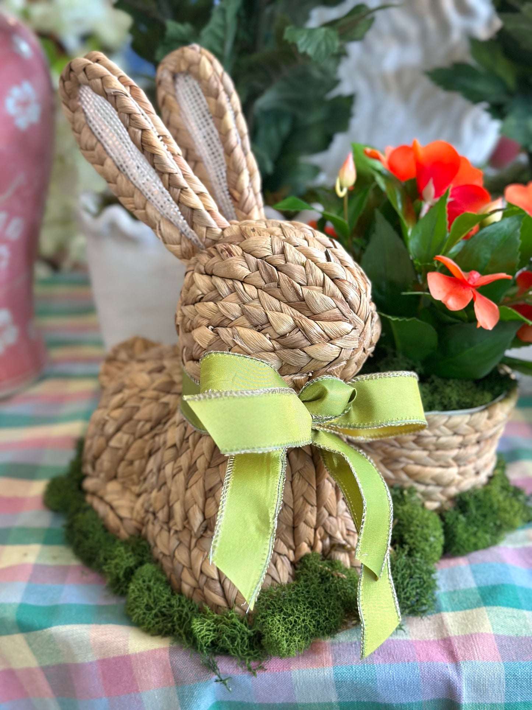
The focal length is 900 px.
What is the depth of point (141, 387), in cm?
72.7
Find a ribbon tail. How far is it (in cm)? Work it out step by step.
Location: (369, 534)
Edges: (338, 437), (386, 637)
Size in the image = sqrt((386 - 338)^2 + (637 - 437)^2) = 206 px
Physical size ≈ 13.6 cm
Depth = focal length * physical size / size in the image = 900 * 13.6 / 206 = 59.4 cm
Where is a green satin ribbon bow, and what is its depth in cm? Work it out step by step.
Location: (261, 465)
Edges: (236, 354), (391, 631)
Size in the image = sqrt((391 - 236)^2 + (631 - 354)^2) = 317 px
Physical size ≈ 20.3 cm
Depth = focal length * physical size / size in the image = 900 * 20.3 / 317 = 57.6 cm
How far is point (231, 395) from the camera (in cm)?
55.1
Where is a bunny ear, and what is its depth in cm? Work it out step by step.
Location: (137, 155)
Edges: (71, 62), (203, 248)
Size in the image = sqrt((203 - 71)^2 + (248 - 62)^2) = 228 px
Physical size ≈ 15.6 cm
Depth = focal length * physical size / size in the image = 900 * 15.6 / 228 = 61.6 cm
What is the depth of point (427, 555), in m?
0.665
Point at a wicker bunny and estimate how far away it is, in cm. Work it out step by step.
Location: (213, 313)
Edges: (179, 49), (239, 607)
Size in the image = sqrt((239 - 179)^2 + (607 - 49)^2) = 561 px
Physical size ≈ 38.6 cm
Depth = focal length * physical size / size in the image = 900 * 38.6 / 561 = 61.9 cm
